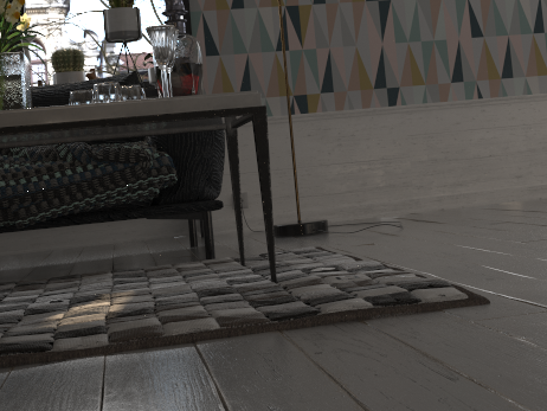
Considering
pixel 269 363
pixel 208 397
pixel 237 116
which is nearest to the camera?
pixel 208 397

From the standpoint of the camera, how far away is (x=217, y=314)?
2153 millimetres

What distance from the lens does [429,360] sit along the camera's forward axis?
155 cm

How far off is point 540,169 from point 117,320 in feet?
13.4

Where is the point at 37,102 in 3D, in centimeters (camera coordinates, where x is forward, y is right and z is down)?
(439, -96, -43)

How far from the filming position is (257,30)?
5639 millimetres

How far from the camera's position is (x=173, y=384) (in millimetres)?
1603

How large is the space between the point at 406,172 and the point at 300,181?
1.96 feet

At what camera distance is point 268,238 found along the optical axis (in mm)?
2688

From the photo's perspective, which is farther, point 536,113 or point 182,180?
point 536,113

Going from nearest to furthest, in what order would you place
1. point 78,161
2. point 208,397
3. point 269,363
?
point 208,397, point 269,363, point 78,161

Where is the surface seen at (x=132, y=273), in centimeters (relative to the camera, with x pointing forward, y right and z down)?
(350, -45, 21)

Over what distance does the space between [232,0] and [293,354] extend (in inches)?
162

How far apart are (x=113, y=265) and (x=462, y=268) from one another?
6.42 feet

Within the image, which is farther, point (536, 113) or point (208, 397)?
point (536, 113)

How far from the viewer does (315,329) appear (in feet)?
6.49

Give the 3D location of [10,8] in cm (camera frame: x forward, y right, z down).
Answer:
(288, -71, -53)

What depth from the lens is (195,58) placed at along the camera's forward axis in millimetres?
3170

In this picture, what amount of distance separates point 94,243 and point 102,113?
10.6 feet

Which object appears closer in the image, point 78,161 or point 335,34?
point 78,161

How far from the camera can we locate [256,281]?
278cm

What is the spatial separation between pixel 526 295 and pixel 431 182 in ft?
12.2

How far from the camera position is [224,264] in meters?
3.45
